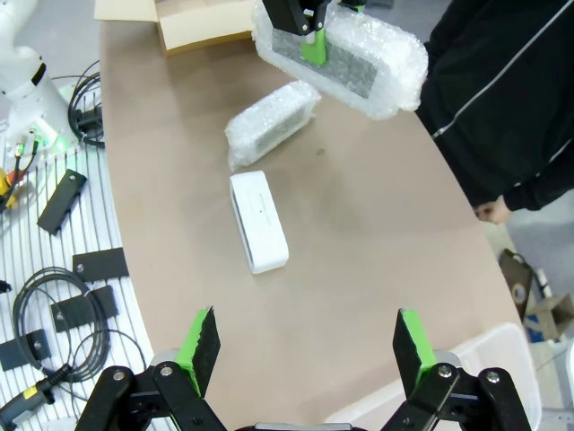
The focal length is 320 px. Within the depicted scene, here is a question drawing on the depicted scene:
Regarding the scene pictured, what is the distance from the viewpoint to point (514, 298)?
56.32 inches

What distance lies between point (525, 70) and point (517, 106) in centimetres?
7.2

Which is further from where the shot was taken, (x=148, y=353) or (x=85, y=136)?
(x=85, y=136)

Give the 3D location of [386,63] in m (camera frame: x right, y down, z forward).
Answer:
(0.078, -0.125, 0.227)

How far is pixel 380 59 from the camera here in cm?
22.8

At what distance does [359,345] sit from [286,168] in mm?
302

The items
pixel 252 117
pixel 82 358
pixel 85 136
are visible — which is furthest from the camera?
pixel 85 136

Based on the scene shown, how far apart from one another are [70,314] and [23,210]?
295 millimetres

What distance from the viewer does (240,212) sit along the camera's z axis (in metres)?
0.420

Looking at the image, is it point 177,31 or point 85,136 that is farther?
point 85,136

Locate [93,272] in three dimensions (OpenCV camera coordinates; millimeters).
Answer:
(-379, 99, 558)

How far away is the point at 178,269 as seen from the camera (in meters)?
0.454

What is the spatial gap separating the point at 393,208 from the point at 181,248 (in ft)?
1.142

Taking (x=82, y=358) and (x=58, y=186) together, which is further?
(x=58, y=186)

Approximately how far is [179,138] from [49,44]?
90.63 inches

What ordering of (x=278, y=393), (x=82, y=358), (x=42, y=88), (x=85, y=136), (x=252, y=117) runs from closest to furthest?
(x=278, y=393) < (x=252, y=117) < (x=82, y=358) < (x=42, y=88) < (x=85, y=136)

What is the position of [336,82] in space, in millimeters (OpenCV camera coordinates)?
(45, -125, 272)

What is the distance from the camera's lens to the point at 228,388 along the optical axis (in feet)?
1.325

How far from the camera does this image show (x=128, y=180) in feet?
1.620

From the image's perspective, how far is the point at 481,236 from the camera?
53.8 centimetres

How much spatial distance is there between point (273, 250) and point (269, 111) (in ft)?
0.702

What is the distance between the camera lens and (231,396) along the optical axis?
0.400 m

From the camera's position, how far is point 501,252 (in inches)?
60.48
